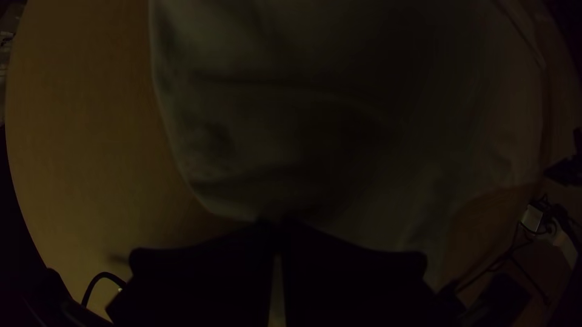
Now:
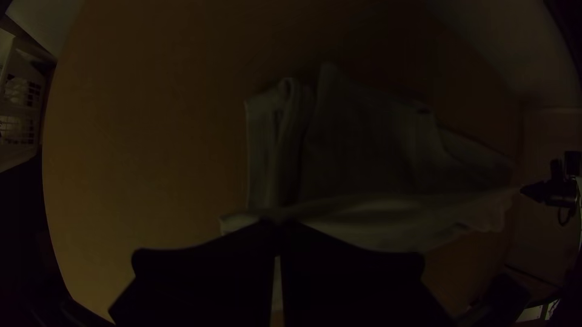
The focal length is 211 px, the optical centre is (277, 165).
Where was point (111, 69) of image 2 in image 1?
out of view
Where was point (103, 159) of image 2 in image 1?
out of view
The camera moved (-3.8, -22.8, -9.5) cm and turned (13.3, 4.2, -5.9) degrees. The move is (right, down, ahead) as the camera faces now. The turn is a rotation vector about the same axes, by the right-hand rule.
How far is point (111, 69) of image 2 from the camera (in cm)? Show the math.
Match in image 1: out of view, so can't triangulate
Depth ≈ 17.2 cm
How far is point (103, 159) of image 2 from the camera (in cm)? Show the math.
Match in image 1: out of view, so can't triangulate
Depth ≈ 17.5 cm
